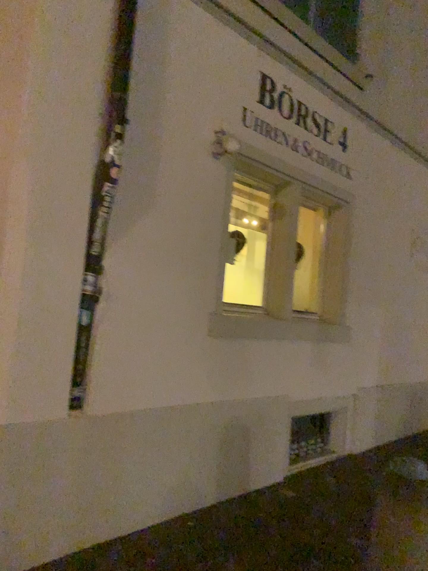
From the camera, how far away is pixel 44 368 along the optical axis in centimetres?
255

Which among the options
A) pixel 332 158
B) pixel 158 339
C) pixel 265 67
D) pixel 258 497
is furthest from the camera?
pixel 332 158

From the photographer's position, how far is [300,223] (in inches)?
190

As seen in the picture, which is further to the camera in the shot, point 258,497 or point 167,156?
point 258,497

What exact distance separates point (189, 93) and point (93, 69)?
2.54 ft

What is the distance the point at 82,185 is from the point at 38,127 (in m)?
0.38

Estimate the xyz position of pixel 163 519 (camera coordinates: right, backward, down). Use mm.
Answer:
(-340, -3203, 1620)

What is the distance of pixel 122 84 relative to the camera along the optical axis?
2871 millimetres

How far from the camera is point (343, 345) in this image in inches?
193

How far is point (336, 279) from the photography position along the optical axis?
4.83 m

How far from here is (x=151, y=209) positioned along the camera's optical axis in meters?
3.07

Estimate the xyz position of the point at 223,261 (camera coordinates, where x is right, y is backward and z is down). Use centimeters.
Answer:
(7, -362, -14)

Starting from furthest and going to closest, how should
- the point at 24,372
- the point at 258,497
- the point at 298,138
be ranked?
the point at 298,138, the point at 258,497, the point at 24,372

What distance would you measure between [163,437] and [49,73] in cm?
230

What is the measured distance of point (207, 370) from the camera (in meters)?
3.47

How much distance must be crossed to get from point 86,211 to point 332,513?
9.09ft

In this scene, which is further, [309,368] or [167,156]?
[309,368]

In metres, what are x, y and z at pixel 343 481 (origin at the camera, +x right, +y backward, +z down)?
(1.13, -4.14, 1.76)

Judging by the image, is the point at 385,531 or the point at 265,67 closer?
the point at 385,531

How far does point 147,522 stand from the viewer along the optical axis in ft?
10.2

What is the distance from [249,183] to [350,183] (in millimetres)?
1320

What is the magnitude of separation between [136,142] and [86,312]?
1095 mm

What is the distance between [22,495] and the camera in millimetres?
2459
